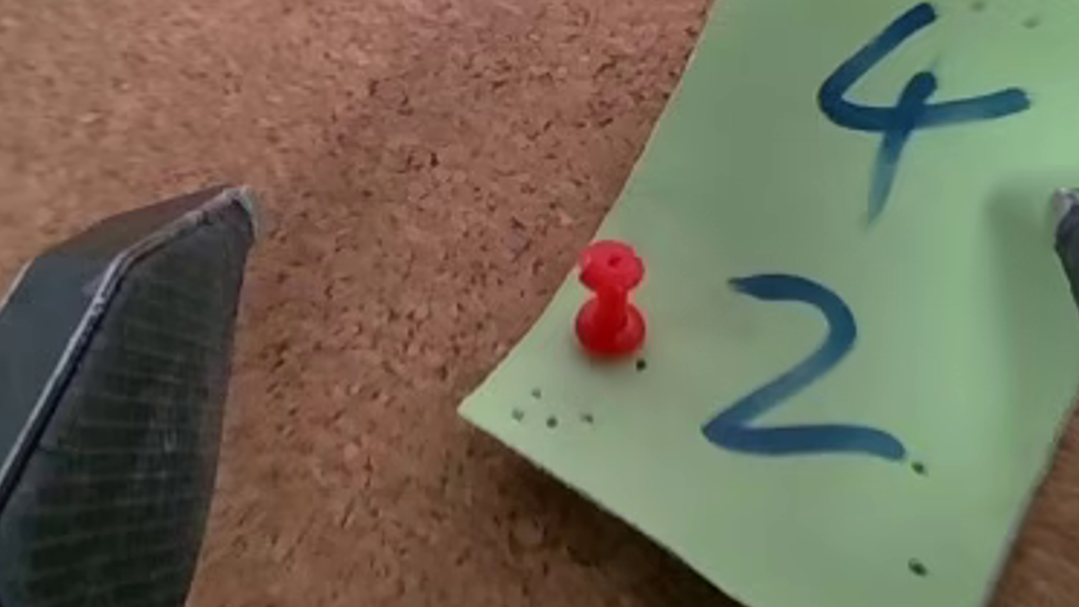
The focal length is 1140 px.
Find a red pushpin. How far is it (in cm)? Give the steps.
Location: (611, 304)
Edge pixels: (611, 241), (611, 359)
Span in the image = 359 - 241 = 118 px
True span ≈ 1.3 cm
Depth = focal length × true span / span in the image = 1140 × 1.3 / 118 = 12.6 cm
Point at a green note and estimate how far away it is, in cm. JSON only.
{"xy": [889, 371], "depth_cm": 11.7}
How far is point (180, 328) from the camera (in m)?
0.086
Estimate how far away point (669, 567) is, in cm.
11.2
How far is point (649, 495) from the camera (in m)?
0.114
